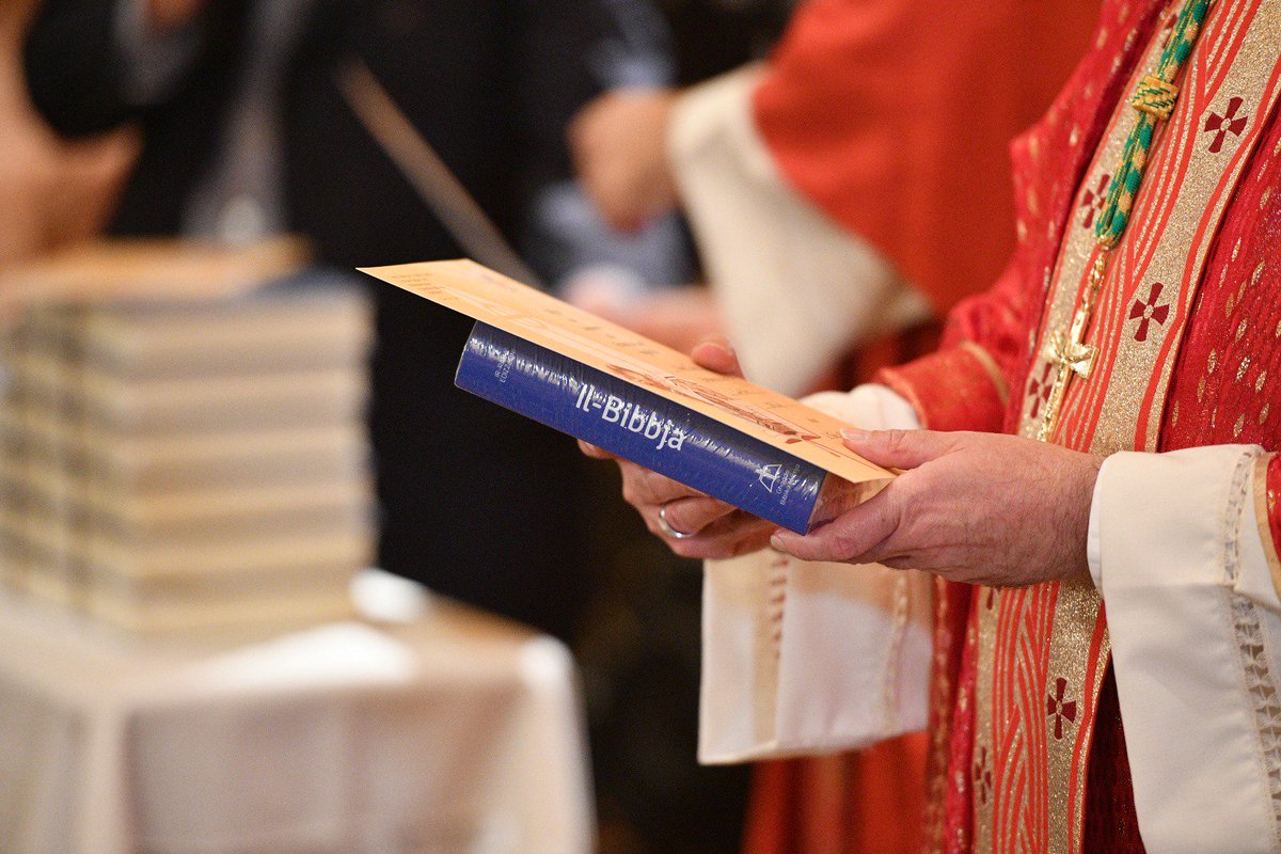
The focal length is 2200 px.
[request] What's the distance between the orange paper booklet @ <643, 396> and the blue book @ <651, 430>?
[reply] 2 cm
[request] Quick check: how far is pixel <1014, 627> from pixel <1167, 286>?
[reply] 22 cm
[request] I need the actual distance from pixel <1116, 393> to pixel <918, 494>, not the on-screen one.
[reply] 15 cm
